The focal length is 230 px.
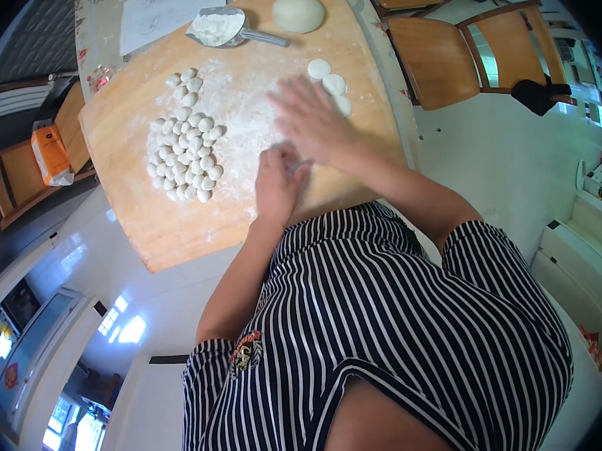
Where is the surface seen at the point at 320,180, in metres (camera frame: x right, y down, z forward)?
(0.039, -0.091, 0.460)

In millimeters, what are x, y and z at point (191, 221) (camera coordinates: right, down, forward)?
(-243, -10, 472)

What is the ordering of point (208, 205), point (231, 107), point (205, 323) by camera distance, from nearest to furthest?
point (205, 323) < point (231, 107) < point (208, 205)

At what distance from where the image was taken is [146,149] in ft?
1.345

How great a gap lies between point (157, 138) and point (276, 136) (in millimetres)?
251

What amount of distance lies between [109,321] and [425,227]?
20.470 ft

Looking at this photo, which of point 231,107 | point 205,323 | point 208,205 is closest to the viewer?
point 205,323

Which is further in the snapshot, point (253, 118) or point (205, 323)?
point (253, 118)

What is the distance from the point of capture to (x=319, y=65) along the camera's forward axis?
35.7 cm

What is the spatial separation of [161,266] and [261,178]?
0.386m

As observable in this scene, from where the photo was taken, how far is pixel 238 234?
50.9cm

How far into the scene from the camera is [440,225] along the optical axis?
0.903 feet

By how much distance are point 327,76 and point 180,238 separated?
473mm

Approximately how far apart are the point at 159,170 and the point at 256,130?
22.3 centimetres

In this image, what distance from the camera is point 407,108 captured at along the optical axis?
0.433 m

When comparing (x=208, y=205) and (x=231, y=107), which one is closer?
(x=231, y=107)

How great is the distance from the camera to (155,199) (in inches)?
17.69

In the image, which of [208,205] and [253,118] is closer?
[253,118]

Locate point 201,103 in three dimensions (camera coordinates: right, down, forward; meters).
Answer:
(-0.194, -0.243, 0.380)

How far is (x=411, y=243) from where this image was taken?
0.376 metres

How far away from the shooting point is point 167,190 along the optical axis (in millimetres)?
435

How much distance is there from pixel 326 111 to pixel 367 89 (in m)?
0.124

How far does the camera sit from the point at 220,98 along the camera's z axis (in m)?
0.380
